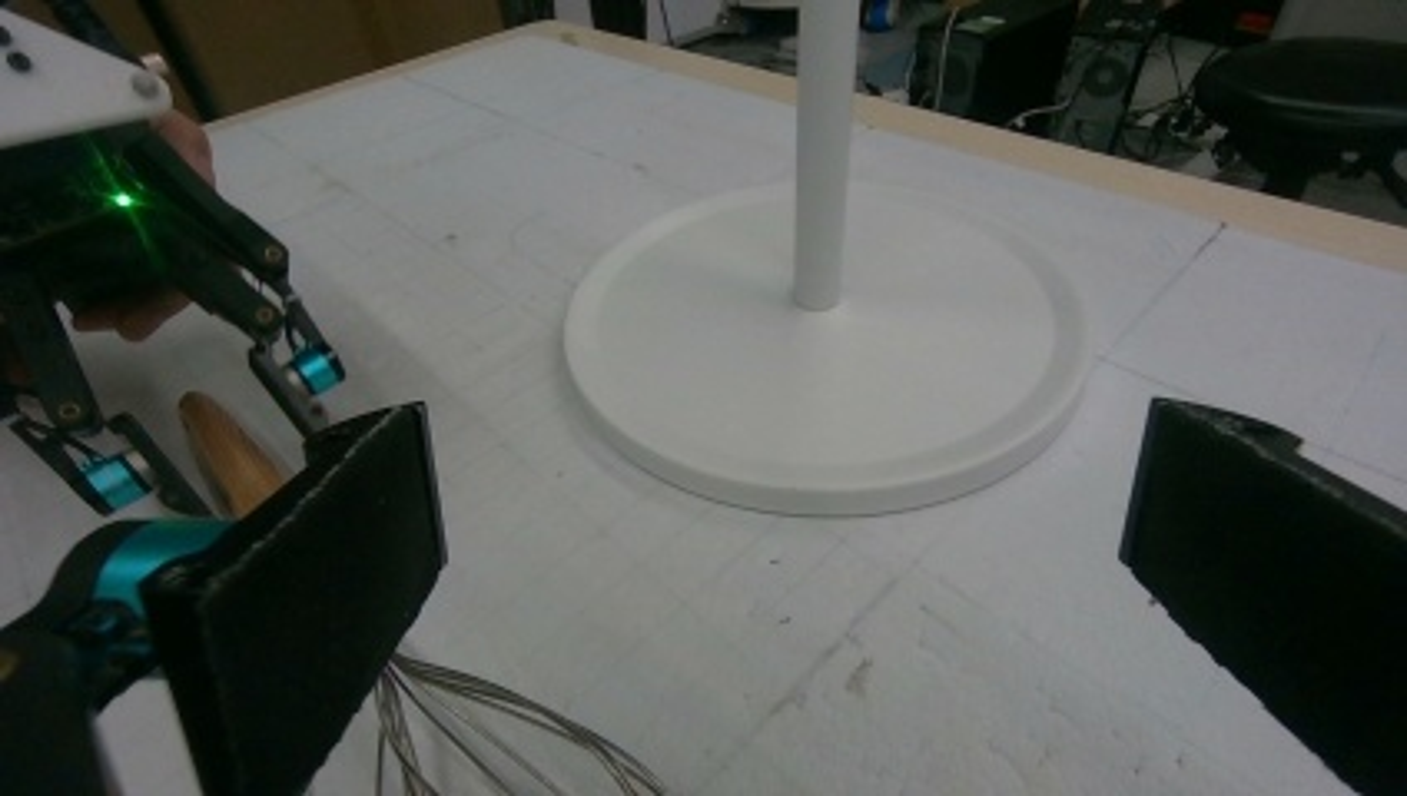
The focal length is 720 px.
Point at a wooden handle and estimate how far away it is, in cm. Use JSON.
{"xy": [240, 472], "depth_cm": 23.4}
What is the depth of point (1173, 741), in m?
0.169
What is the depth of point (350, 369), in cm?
30.4
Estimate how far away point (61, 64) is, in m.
0.188
